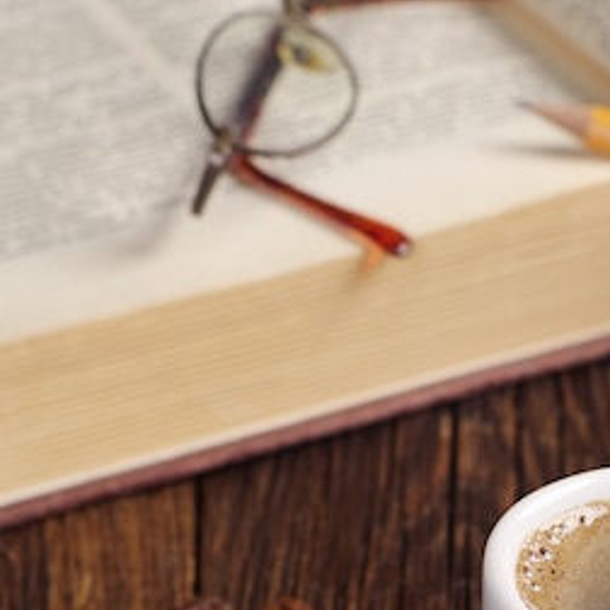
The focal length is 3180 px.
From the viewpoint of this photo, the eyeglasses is 719 mm away.
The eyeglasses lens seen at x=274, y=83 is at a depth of 714 mm.
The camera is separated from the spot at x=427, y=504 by 658 mm.
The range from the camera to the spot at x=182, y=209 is 671 mm.
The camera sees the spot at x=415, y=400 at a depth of 685 mm.
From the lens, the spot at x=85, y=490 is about 651 mm away.
